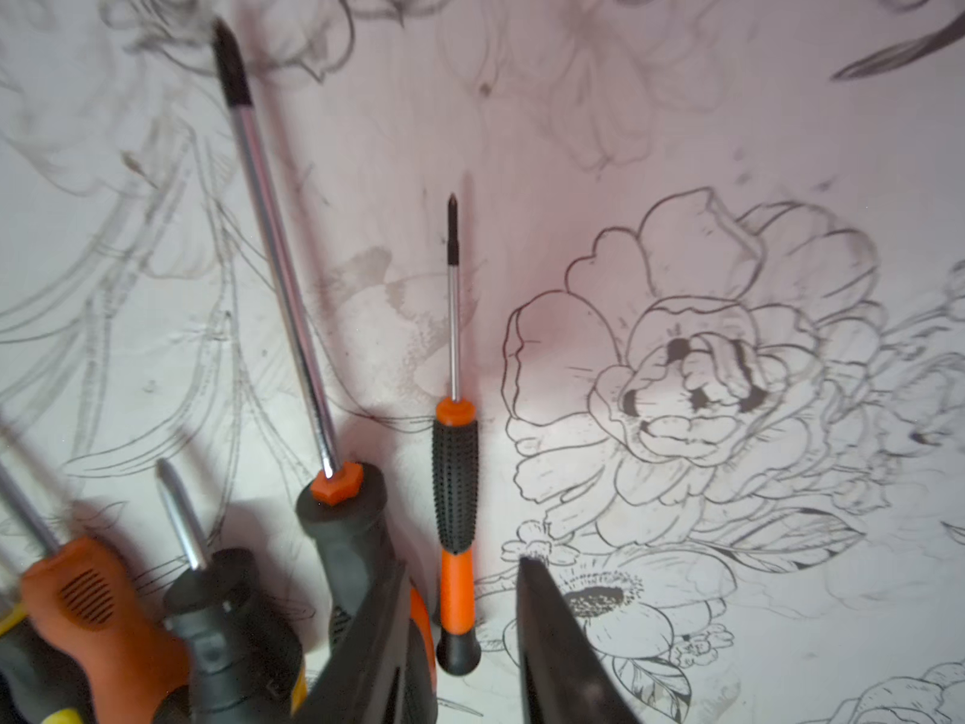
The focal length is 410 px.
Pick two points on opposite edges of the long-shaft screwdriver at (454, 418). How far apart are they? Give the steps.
Physical span: about 14.4 cm
Edge pixels: (452, 195), (458, 675)
Span in the image = sqrt((458 - 452)^2 + (675 - 195)^2) = 480 px
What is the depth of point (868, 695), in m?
0.167
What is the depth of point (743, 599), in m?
0.148
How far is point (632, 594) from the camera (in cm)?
14.7
